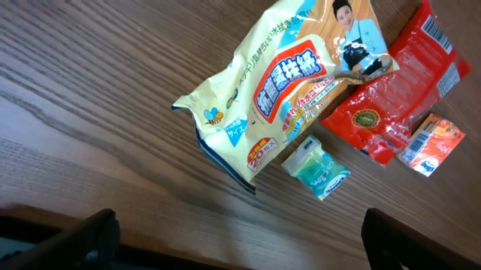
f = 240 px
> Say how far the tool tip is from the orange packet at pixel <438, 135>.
The distance separating the orange packet at pixel <438, 135> from the fingertips is 33.7 cm.
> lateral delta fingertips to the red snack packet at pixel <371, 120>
Relative to the jaws, the side-to-side position of the red snack packet at pixel <371, 120> is 14.7 cm to the right.
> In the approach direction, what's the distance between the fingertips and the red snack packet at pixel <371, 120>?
The along-axis distance from the fingertips to the red snack packet at pixel <371, 120> works out to 18.2 cm.
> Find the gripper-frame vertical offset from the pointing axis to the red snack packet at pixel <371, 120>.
The gripper's vertical error to the red snack packet at pixel <371, 120>, expressed in its own frame, is 3.2 cm down.
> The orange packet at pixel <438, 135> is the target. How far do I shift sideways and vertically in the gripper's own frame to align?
The in-plane displacement from the gripper axis to the orange packet at pixel <438, 135> amounts to 25.6 cm to the right and 6.4 cm down.
